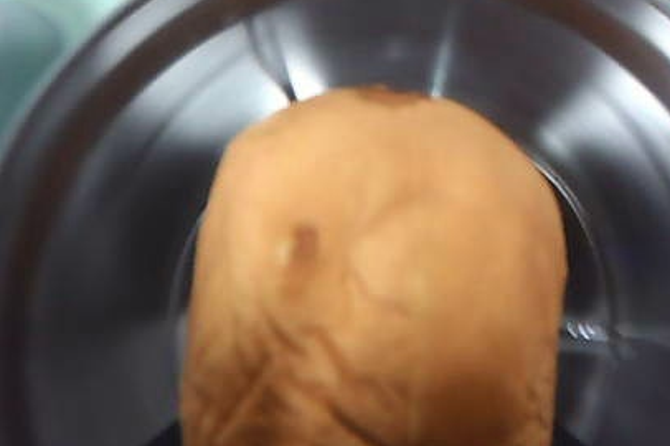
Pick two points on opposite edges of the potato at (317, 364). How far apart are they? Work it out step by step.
Physical span ≈ 4.4 cm
Edges: (183, 353), (554, 385)
Span in pixels = √((554 - 183)² + (385 - 353)²) = 372 px
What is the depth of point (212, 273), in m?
0.085
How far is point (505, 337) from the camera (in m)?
0.079
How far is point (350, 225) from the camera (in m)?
0.077
